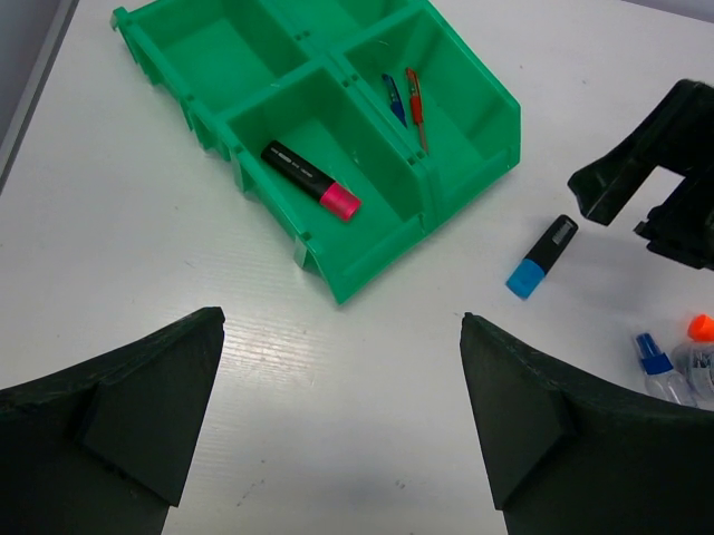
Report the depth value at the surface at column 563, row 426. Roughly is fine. roughly 74 mm
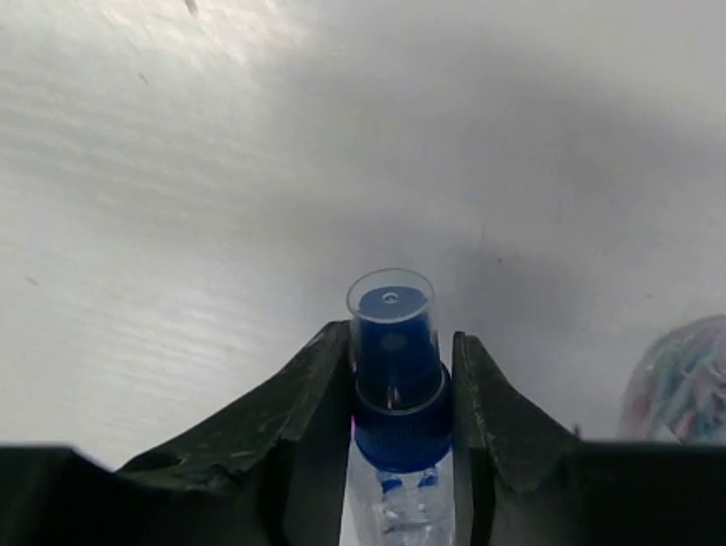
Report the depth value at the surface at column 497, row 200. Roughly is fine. roughly 197 mm
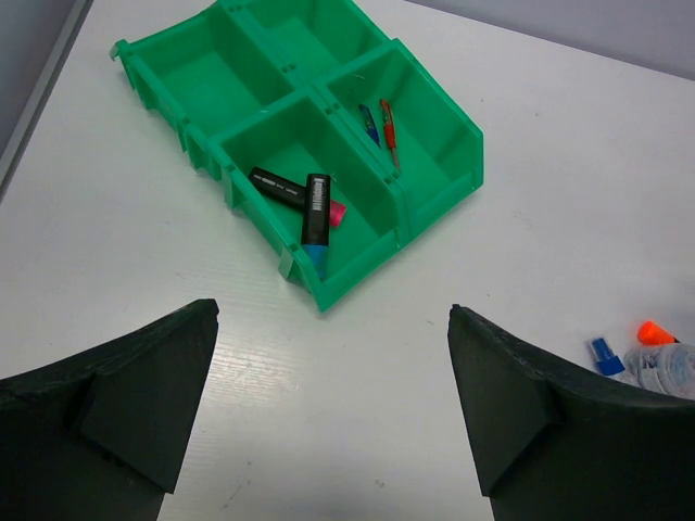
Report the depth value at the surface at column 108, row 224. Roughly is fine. roughly 411 mm
